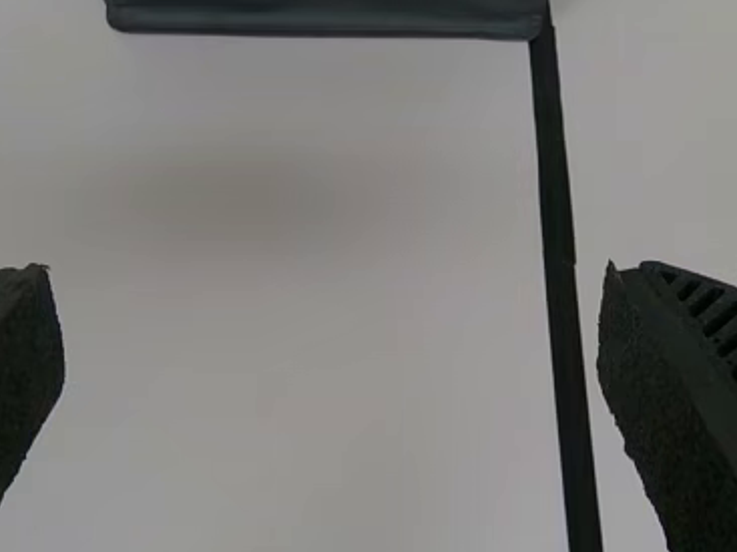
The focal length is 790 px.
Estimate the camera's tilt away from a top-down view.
about 22 degrees
